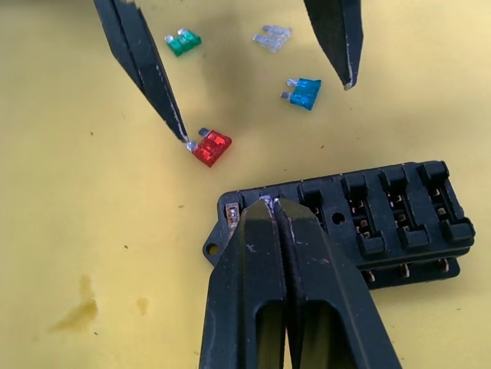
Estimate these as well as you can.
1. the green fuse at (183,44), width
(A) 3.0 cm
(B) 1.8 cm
(B) 1.8 cm
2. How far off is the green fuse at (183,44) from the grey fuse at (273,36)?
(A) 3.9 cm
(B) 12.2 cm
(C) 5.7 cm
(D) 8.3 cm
(C) 5.7 cm
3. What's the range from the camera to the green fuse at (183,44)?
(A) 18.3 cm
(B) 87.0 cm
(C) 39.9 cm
(A) 18.3 cm
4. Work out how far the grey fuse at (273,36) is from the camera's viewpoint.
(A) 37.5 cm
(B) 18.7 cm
(B) 18.7 cm
